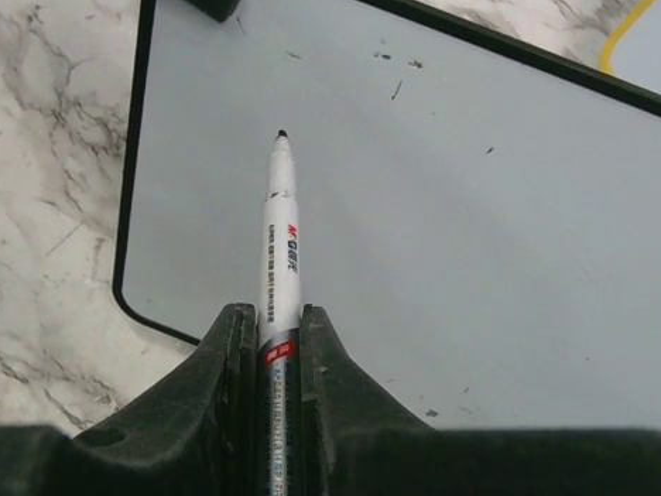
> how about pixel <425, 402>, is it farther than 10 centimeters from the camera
yes
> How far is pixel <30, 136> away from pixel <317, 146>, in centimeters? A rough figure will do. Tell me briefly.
roughly 23 centimeters
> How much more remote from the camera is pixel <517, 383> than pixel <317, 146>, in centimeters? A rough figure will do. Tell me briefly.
Estimated 6 centimeters.
